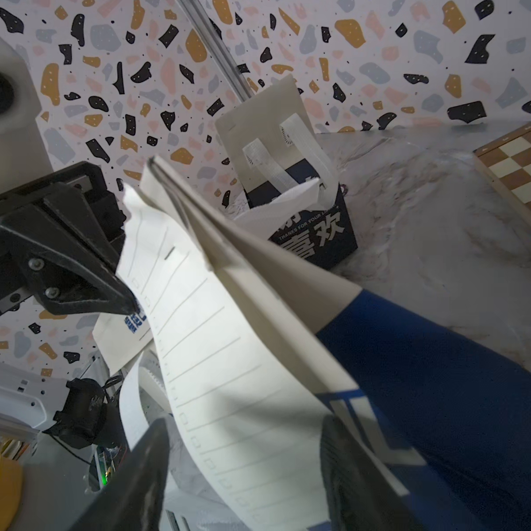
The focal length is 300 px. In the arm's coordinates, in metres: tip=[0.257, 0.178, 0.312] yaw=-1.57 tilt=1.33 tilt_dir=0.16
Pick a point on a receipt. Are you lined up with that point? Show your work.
Receipt: at (219, 367)
Going straight down, the gripper lands at: (255, 437)
Offset right in the picture ≈ -0.005 m
Offset up in the picture ≈ 0.017 m
Picture right, in the arm's axes = (cos(yaw), sin(yaw)) = (cos(-1.57), sin(-1.57)) = (0.001, -1.000)
Picture up, in the arm's axes = (-sin(yaw), cos(yaw)) = (1.000, 0.001)
Move = offset right × picture right + offset up × picture up = -0.005 × (0.001, -1.000) + 0.017 × (1.000, 0.001) = (0.017, 0.005) m
New position = tip + move = (0.257, 0.178) + (0.017, 0.005) = (0.274, 0.183) m
Distance to move = √(0.017² + 0.005²) = 0.018 m
Lined up (within 0.02 m)? 0.018 < 0.02, so yes
